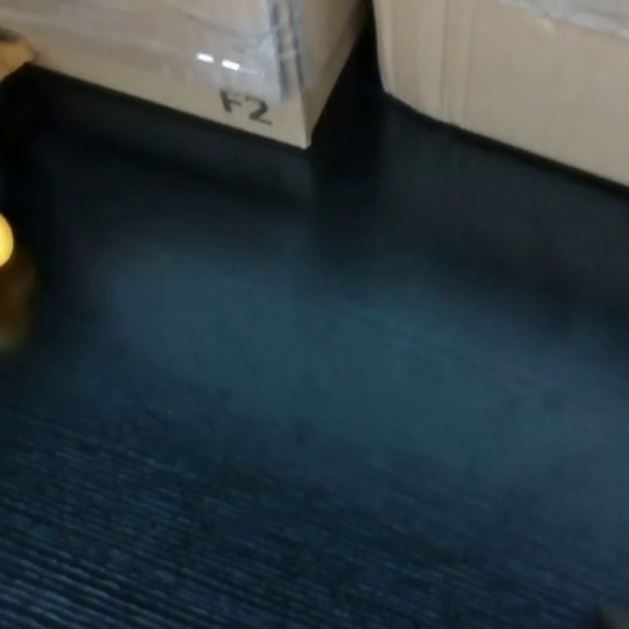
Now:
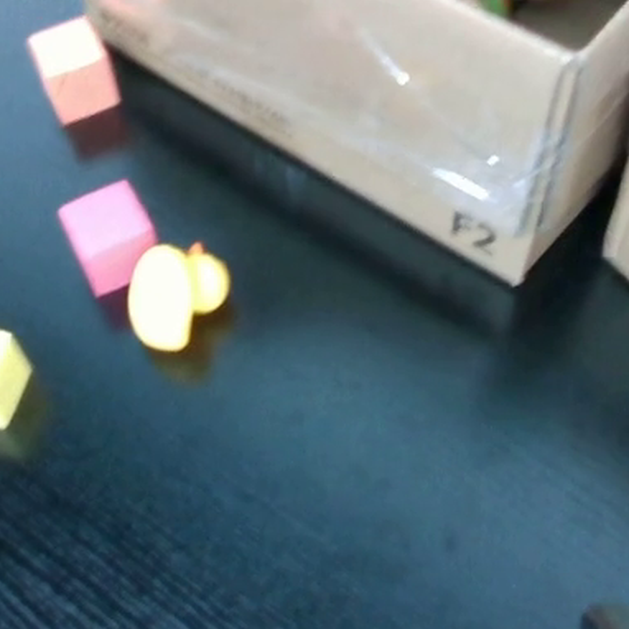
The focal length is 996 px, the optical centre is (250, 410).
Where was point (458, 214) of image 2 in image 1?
[223, 92]
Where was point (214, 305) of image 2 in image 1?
[3, 257]
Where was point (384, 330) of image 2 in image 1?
[186, 234]
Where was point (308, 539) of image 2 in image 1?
[163, 473]
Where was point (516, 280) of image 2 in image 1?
[304, 143]
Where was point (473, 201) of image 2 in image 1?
[228, 75]
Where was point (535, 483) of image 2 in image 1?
[371, 349]
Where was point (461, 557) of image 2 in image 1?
[316, 445]
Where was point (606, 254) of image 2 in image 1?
[386, 90]
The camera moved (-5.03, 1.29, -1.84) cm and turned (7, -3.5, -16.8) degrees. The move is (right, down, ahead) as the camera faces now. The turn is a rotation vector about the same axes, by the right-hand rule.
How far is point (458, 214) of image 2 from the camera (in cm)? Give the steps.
In image 1: (223, 92)
Lens distortion: small
With the camera's turn undone = (223, 92) rotated by (-7, 3.5, 16.8) degrees = (356, 234)
Shift in x = 356 - 458 = -102 px
Pixels from centre = 356 - 250 = 106 px
Depth = (focal length * move right - pixels from centre * move ahead) / shift = (996 * (-5.03) - 106 * (-1.84)) / (-102) = (-5009.88 - (-195.04)) / (-102) = -4814.84 / (-102) = 47.2 cm
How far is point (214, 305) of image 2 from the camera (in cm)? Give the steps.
In image 1: (3, 257)
Lens distortion: small
With the camera's turn undone = (3, 257) rotated by (-7, 3.5, 16.8) degrees = (105, 325)
Shift in x = 105 - 214 = -109 px
Pixels from centre = 105 - 250 = -145 px
Depth = (focal length * move right - pixels from centre * move ahead) / shift = (996 * (-5.03) - (-145) * (-1.84)) / (-109) = (-5009.88 - 266.8) / (-109) = -5276.68 / (-109) = 48.4 cm
